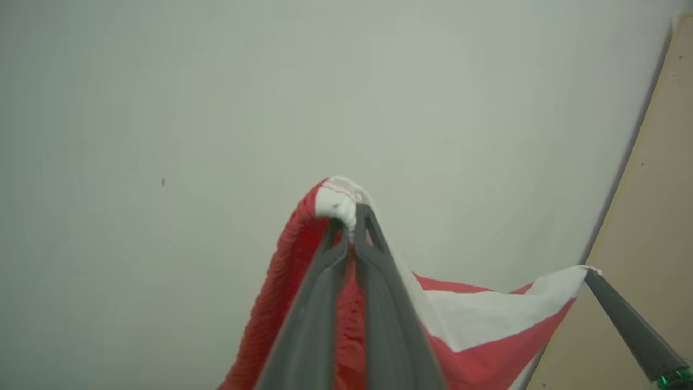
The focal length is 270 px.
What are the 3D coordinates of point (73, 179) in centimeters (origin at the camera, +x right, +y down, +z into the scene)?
(-34.1, -3.3, 31.1)

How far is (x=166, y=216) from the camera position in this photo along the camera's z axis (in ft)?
1.227

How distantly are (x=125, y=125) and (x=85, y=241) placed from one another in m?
0.162

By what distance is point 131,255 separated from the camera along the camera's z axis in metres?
0.358

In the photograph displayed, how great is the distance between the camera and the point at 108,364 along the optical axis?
369 mm

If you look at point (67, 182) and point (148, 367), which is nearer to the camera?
point (67, 182)

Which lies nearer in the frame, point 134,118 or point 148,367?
point 134,118

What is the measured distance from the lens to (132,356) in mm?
384

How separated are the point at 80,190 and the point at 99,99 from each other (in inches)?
4.61

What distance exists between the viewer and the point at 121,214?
343 millimetres

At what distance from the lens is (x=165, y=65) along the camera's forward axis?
1.072 feet

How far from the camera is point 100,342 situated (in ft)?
1.178

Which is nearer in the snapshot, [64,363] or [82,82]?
[82,82]

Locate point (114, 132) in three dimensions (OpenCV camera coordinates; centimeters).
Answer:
(-29.5, -9.3, 32.1)

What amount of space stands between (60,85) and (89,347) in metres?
0.352

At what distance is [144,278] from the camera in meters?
0.372

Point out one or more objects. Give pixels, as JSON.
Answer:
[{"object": "pale wall", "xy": [216, 108]}]

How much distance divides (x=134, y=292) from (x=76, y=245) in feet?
0.321
